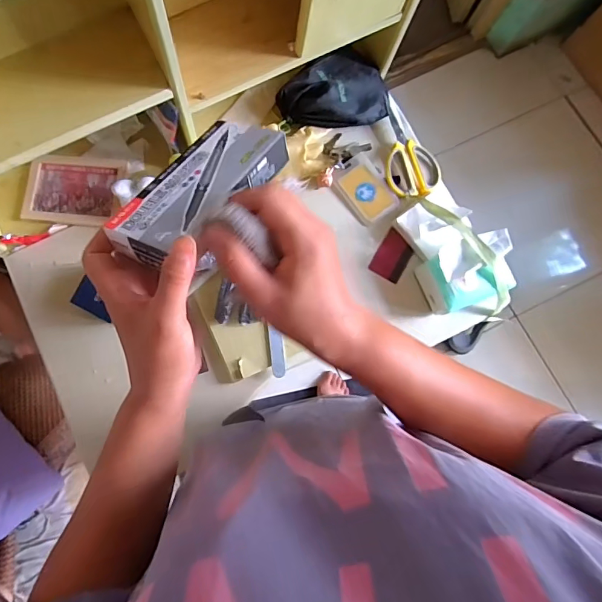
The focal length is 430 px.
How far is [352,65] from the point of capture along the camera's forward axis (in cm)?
77.3

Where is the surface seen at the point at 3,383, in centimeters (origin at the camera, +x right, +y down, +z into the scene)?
(-68.5, 18.7, 90.2)

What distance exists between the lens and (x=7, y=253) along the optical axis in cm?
66.7

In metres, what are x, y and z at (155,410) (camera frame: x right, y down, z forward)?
(-0.104, 0.076, 0.294)

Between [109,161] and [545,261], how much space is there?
2.169 m

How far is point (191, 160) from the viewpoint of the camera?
0.325 metres

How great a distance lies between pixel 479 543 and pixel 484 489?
28mm

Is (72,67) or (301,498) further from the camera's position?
(72,67)

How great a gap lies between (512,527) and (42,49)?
28.60 inches

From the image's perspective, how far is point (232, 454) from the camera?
0.331 meters

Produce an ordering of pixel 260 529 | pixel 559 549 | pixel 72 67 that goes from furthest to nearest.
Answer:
pixel 72 67 > pixel 260 529 > pixel 559 549

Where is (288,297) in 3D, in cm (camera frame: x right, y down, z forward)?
(-1.0, -0.3, 27.3)

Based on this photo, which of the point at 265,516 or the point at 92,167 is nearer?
the point at 265,516

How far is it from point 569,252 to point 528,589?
2.310 m

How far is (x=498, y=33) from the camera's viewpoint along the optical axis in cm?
178.3

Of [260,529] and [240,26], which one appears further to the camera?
[240,26]

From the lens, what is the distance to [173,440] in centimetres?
32.3

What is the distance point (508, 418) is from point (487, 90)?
1.966 meters

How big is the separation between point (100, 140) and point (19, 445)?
0.692 meters

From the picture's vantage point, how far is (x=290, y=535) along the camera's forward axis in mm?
223

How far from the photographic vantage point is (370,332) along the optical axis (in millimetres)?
315

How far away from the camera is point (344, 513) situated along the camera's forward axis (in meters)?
0.232

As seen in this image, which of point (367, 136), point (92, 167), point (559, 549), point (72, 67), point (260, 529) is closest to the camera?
point (559, 549)
